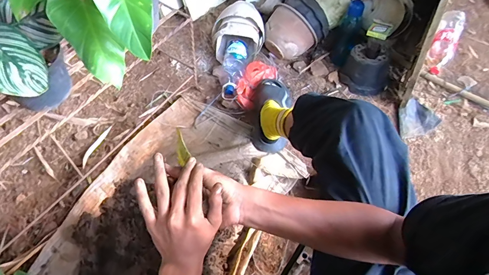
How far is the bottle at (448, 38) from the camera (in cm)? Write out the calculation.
Opposite edges: (458, 10), (432, 74)
Physical span ≈ 26.3 cm
Span in the image = √((458 - 432)² + (74 - 10)²) = 69 px
Focal length ≈ 310 px
Distance = focal length × physical span / span in the image = 310 × 26.3 / 69 = 118.2 cm
